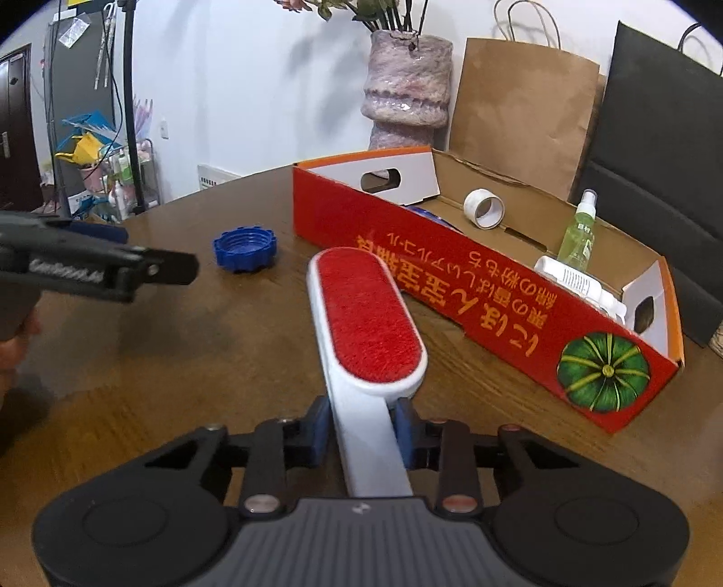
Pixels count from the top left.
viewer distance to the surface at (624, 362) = 14.6 cm
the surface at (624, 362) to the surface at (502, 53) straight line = 44.0 cm
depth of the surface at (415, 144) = 45.0 cm
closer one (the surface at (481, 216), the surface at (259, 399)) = the surface at (259, 399)
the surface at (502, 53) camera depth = 32.1 cm
